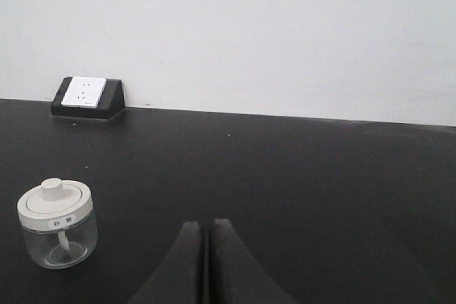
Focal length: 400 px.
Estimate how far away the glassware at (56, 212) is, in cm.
46.6
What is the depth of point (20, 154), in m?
0.75
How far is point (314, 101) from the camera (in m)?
0.86
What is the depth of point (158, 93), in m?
0.94
